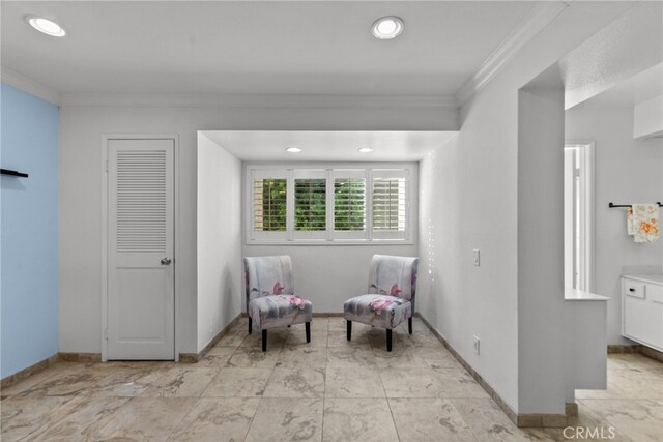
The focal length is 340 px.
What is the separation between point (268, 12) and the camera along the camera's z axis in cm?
182

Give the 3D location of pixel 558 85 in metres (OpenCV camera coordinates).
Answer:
(1.36, -0.81, 2.04)

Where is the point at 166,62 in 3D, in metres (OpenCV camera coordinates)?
(-1.18, -1.13, 2.42)

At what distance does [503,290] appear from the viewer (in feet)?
7.44

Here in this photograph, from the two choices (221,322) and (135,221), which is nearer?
(135,221)

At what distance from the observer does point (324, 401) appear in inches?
95.1

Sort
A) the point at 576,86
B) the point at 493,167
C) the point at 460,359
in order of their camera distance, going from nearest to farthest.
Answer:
the point at 576,86, the point at 493,167, the point at 460,359

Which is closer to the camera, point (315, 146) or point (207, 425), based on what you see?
point (207, 425)

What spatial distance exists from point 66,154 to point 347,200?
3079 mm

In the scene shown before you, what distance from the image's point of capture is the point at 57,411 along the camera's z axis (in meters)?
2.30

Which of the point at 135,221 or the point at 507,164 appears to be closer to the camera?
the point at 507,164

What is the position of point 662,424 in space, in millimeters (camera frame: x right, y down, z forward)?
(2092, 1290, 2148)

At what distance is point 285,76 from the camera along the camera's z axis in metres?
2.62

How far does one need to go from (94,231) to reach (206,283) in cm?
110

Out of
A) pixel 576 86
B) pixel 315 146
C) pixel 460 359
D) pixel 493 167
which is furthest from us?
pixel 315 146

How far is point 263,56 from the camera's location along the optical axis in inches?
91.1

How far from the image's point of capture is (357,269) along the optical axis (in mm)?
4625

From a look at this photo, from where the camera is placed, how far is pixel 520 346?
210cm

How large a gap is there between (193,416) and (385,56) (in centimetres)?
273

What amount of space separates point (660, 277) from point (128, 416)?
4481mm

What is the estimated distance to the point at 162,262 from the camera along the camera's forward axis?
309cm

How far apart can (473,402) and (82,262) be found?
348 centimetres

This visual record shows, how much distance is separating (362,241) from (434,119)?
6.68ft
